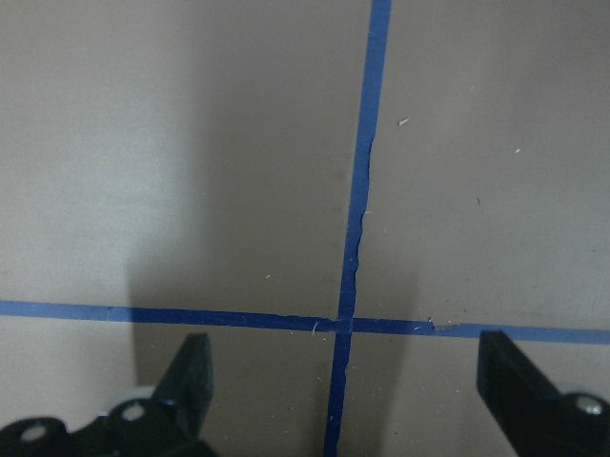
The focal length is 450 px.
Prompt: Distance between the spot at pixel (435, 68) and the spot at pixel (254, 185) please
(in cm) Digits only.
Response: 11.4

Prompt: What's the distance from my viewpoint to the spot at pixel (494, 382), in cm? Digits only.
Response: 13.0

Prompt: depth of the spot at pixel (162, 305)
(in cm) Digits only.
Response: 26.7

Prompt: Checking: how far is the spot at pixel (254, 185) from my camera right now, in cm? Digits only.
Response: 24.7

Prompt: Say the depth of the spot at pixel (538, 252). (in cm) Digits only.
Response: 26.3

